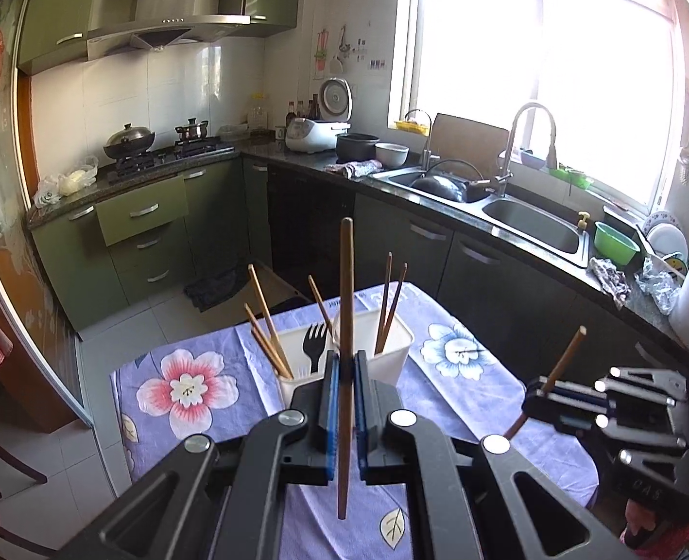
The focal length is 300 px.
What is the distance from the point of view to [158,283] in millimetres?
1524

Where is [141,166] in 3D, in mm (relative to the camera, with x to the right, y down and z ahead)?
(-1115, -633, 1283)

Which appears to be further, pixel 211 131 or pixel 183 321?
pixel 211 131

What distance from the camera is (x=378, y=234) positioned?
3.456 feet

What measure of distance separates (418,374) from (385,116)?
1.449 meters

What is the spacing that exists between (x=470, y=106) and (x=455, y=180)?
0.489m

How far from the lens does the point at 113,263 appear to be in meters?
1.244

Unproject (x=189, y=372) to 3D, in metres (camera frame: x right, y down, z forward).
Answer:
(-0.250, 0.147, 0.421)

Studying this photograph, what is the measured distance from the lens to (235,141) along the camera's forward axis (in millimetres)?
1797

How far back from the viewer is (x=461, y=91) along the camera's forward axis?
1.200m

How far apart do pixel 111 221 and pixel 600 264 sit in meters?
1.890

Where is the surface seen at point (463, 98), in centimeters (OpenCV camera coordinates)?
(59.3, -91.0, 121.3)

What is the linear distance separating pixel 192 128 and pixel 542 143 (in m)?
1.869

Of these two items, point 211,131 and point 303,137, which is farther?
point 211,131

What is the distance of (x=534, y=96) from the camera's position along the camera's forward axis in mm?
950

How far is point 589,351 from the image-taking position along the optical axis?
0.603 meters

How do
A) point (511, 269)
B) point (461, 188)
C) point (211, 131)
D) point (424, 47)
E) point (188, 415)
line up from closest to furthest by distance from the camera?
point (188, 415), point (511, 269), point (461, 188), point (424, 47), point (211, 131)

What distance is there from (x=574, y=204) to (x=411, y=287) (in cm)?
91.2

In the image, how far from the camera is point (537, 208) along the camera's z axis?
1014 mm

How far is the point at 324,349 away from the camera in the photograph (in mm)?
325

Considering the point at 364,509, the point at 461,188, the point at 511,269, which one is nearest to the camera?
the point at 364,509

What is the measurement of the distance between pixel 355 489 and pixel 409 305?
381mm

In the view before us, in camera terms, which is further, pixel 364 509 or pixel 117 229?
pixel 117 229
